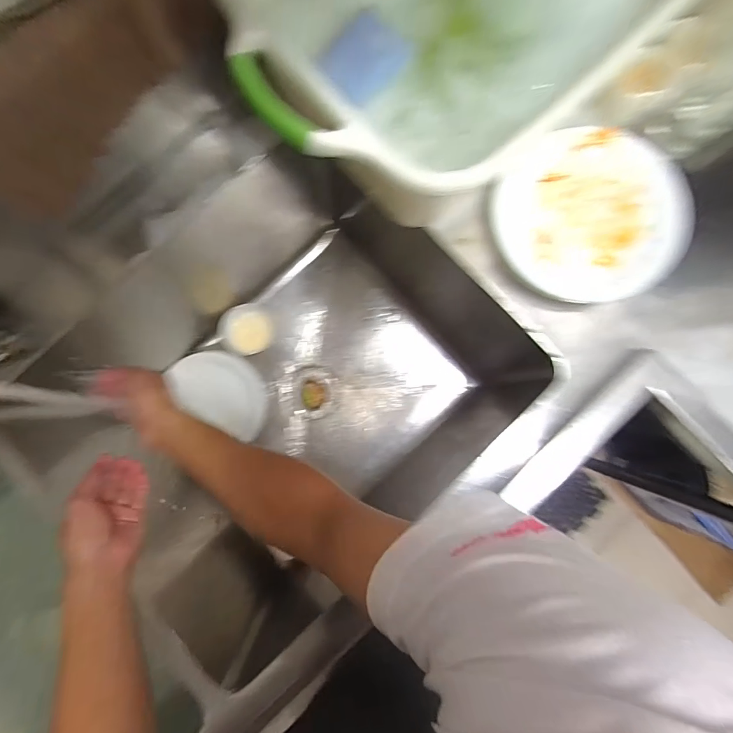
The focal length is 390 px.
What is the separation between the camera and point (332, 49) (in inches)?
17.07

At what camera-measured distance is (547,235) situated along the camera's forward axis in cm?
51.4

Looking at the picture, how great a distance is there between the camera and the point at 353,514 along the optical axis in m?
0.33

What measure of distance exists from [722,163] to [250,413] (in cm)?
91.1

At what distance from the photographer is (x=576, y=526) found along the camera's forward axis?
128.8cm

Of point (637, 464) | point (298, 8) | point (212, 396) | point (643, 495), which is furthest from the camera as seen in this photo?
point (643, 495)

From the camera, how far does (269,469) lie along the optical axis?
0.39 metres

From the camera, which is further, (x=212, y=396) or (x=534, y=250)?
(x=212, y=396)

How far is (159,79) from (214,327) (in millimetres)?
497

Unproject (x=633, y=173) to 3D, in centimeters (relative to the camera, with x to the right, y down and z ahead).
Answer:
(34.7, -25.1, 51.0)

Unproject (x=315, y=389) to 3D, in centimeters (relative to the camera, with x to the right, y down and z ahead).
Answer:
(-11.5, 5.3, 88.8)

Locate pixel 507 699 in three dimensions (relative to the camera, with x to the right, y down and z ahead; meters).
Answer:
(0.055, 0.130, 0.153)

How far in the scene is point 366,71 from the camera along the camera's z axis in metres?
0.43

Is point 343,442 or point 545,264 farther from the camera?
point 343,442

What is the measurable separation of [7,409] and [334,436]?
551 millimetres

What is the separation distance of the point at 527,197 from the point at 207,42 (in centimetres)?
40.9

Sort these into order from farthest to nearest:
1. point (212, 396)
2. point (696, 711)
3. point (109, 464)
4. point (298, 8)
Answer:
point (212, 396) > point (109, 464) > point (298, 8) > point (696, 711)

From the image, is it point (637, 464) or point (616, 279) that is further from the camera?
point (637, 464)

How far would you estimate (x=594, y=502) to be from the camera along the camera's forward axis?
4.073ft

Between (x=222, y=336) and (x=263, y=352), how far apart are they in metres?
0.09

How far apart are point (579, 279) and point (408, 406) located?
449 mm

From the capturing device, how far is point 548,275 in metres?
0.52

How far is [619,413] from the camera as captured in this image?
49.2 cm
